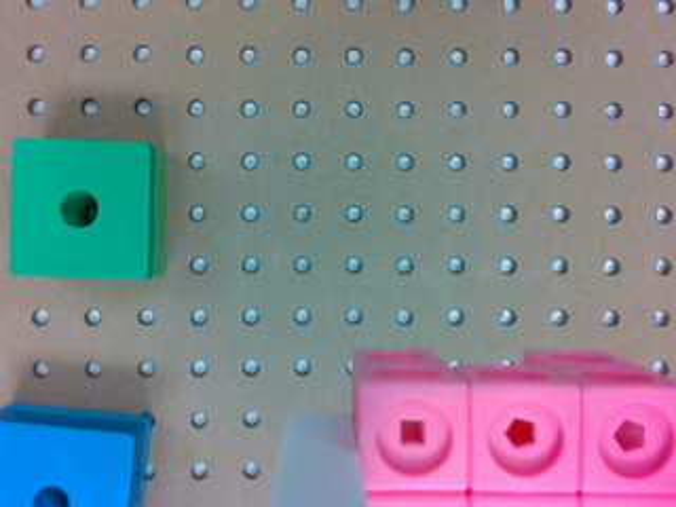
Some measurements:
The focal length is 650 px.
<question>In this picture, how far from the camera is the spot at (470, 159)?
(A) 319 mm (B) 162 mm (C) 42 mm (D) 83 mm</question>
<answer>A</answer>
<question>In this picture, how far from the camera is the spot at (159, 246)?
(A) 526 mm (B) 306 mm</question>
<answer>B</answer>
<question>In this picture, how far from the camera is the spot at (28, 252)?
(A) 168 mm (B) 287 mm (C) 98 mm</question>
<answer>B</answer>
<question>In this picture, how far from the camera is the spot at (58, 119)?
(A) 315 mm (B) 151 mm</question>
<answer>A</answer>
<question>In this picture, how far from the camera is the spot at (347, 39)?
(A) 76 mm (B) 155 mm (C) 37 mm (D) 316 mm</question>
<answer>D</answer>
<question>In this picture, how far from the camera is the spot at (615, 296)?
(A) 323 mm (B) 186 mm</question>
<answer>A</answer>
